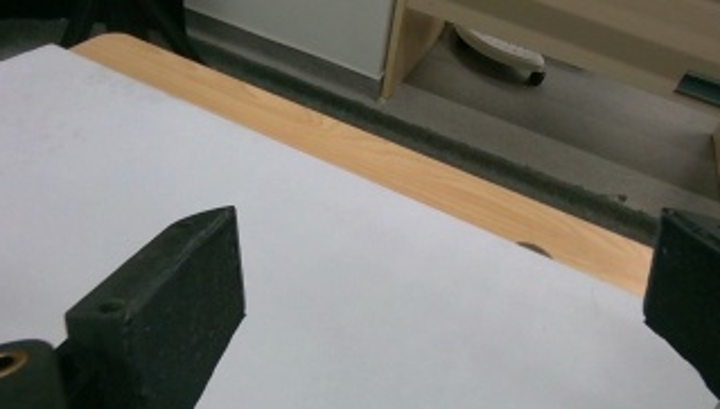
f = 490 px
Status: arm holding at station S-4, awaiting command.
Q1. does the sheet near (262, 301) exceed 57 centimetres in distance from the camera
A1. No.

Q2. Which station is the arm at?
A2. The arm is at station S-4.

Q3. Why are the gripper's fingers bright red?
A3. They aren't red; the gripper's fingers are black or very dark.

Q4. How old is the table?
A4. I can't tell the table's age from this photo.

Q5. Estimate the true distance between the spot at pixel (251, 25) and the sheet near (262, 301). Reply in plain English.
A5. The distance separating the spot at pixel (251, 25) and the sheet near (262, 301) is roughly 151.7 centimetres.

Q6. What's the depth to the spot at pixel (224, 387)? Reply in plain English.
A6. By my estimate, the spot at pixel (224, 387) is 30.6 centimetres from the camera.

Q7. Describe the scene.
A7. Two dark gripper fingers are spread apart over a table with a light wood finish, mostly covered by a plain white sheet. Beyond the table's edge are a grey floor and some pale wooden furniture.

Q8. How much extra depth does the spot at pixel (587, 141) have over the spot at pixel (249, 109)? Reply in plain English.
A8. Taking the spot at pixel (249, 109) as the reference, the spot at pixel (587, 141) is farther away by 107.4 centimetres.

